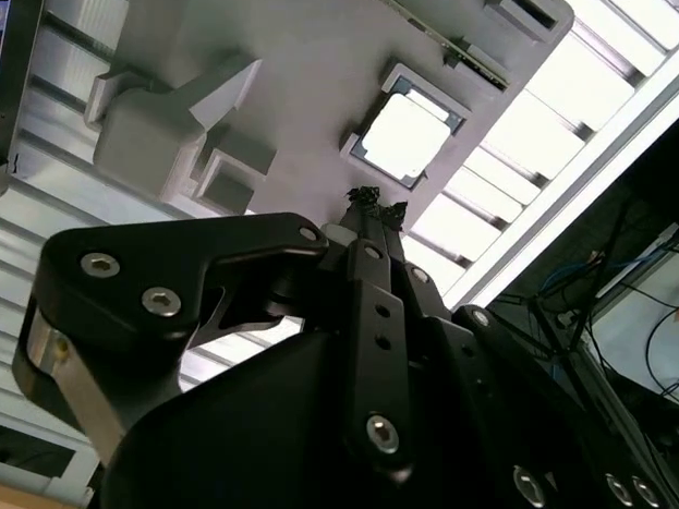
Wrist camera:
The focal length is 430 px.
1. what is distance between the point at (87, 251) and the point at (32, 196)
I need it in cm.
29.7
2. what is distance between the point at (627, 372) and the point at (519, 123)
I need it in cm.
145.2
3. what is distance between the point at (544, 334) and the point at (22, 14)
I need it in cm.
126.2
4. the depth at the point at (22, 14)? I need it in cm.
23.2
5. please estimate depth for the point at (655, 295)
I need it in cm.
121.1
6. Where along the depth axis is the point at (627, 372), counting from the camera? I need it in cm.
138.9
